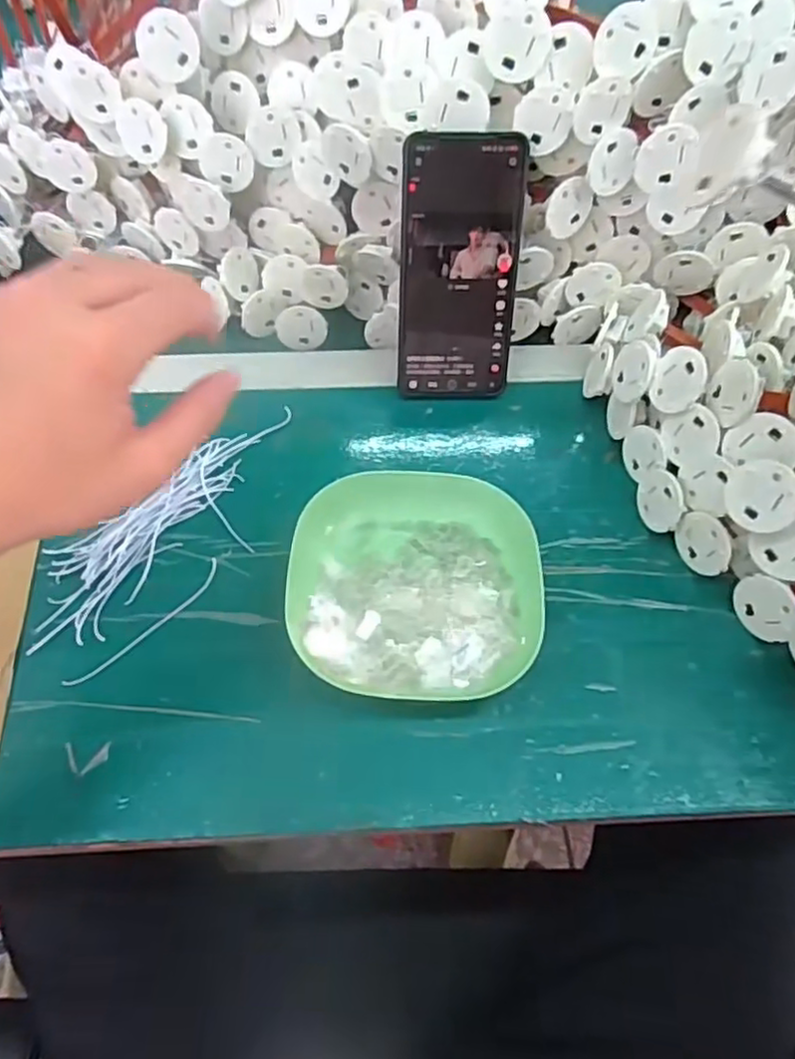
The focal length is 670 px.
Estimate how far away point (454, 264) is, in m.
0.442
